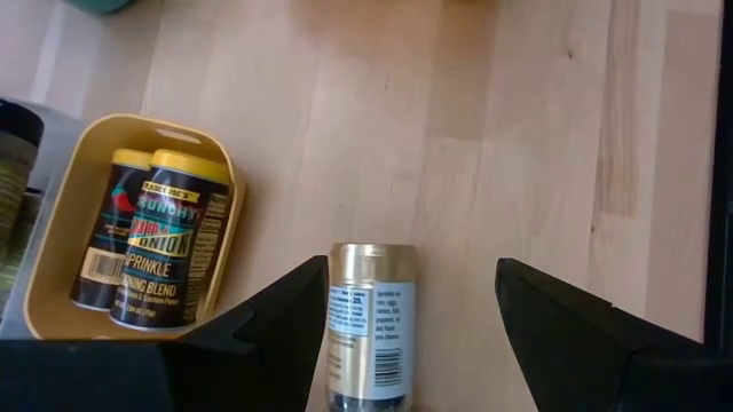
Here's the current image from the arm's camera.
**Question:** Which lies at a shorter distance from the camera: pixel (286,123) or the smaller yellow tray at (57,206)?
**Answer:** The smaller yellow tray at (57,206).

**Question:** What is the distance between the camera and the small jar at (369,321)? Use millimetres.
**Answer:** ~232 millimetres.

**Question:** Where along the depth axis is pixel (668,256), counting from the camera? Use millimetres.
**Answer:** ~293 millimetres.

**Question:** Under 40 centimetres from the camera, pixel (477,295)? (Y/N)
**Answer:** Y.

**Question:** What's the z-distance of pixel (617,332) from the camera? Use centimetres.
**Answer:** ~6.3 centimetres.

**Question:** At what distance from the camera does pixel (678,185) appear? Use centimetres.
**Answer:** ~29.8 centimetres.

